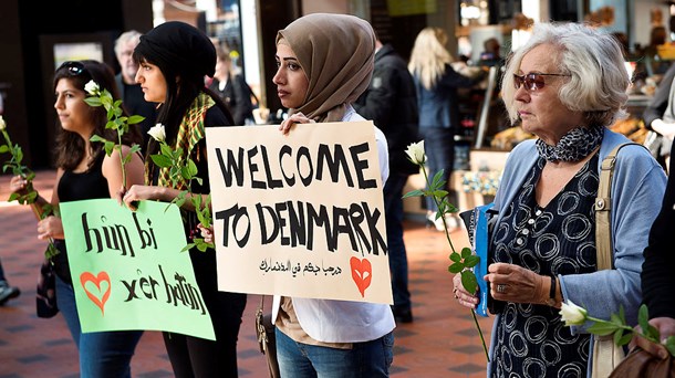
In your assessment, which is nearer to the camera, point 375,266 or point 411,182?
point 375,266

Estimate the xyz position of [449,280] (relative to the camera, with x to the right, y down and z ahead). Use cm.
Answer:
(85, 69, 824)

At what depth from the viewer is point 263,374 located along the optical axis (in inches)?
235

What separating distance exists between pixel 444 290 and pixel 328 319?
5062 mm

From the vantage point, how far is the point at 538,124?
2.68 meters

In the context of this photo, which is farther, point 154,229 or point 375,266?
point 154,229

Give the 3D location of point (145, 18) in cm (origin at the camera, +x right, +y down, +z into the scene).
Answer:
(-353, -315, 2000)

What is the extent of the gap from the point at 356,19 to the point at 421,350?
136 inches

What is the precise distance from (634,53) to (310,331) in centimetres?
861

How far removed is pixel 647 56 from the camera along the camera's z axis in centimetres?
1036

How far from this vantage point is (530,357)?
268 centimetres

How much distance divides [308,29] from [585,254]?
1.05 meters

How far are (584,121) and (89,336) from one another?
2.21 metres

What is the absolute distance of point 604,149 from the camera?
8.60ft

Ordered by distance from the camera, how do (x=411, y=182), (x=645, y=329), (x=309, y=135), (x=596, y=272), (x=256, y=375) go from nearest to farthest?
(x=645, y=329), (x=596, y=272), (x=309, y=135), (x=256, y=375), (x=411, y=182)

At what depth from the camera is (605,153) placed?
8.57ft

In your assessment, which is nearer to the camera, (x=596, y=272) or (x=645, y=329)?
(x=645, y=329)

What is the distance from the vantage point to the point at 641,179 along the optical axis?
99.3 inches

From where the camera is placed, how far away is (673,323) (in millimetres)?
2244

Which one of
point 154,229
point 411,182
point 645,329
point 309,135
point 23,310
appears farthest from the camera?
point 411,182

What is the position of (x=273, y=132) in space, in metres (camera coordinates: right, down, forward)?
(-0.18, -0.16, 3.11)

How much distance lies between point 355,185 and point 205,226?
67 cm

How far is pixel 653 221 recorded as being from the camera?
2467 mm
